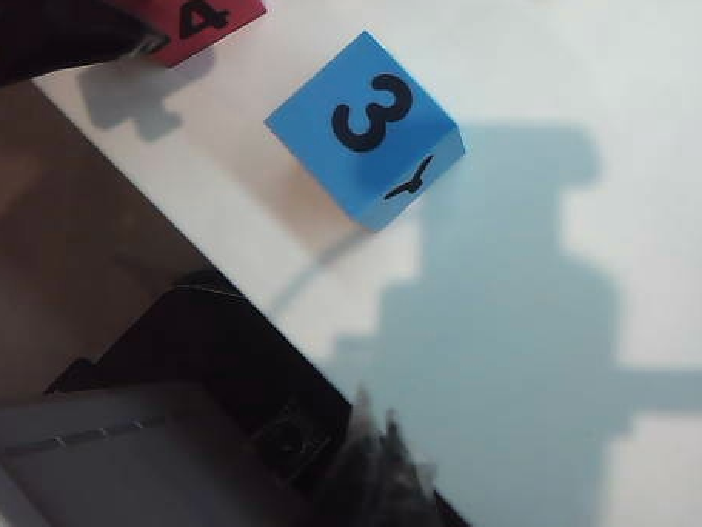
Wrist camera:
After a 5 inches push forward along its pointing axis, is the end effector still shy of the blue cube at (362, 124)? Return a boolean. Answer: true
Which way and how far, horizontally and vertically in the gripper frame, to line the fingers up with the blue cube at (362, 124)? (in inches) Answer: Move the gripper 0.9 inches left and 1.4 inches down.
